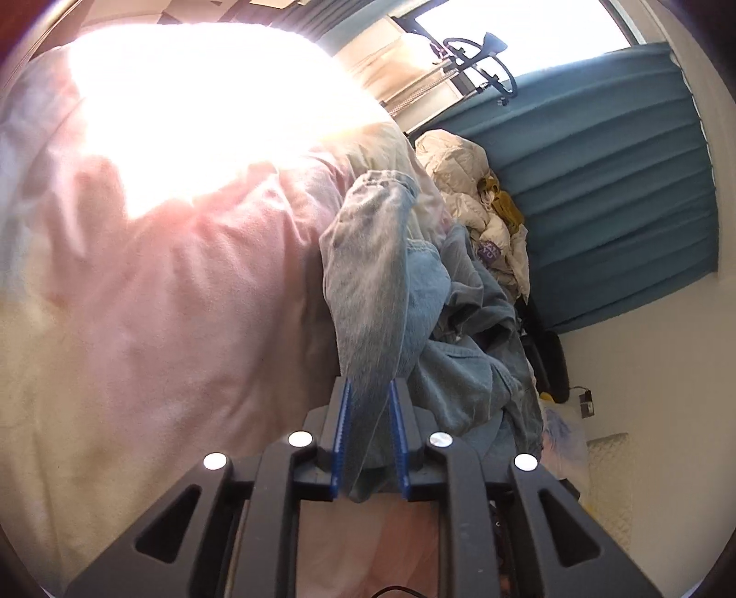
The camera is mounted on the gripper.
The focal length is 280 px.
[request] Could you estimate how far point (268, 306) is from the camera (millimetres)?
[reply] 185 mm
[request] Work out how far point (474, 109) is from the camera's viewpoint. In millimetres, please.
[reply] 1062 mm
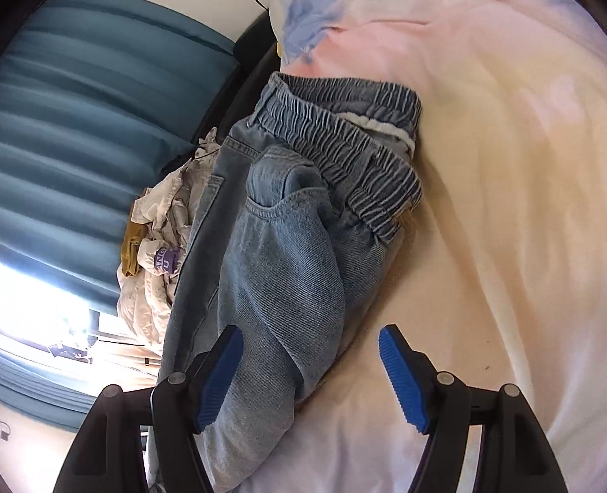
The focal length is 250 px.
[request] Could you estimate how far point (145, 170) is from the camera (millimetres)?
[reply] 1076 mm
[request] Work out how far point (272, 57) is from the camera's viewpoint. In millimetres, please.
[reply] 607 mm
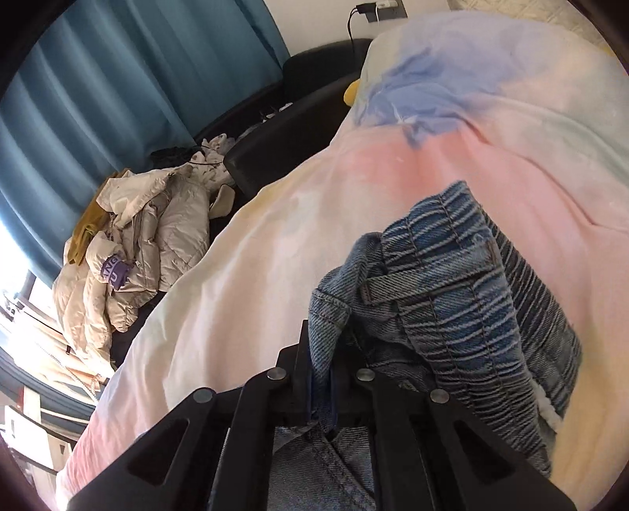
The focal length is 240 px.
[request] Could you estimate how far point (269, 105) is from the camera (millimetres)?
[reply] 1002 mm
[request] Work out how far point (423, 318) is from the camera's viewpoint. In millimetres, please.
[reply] 93 mm
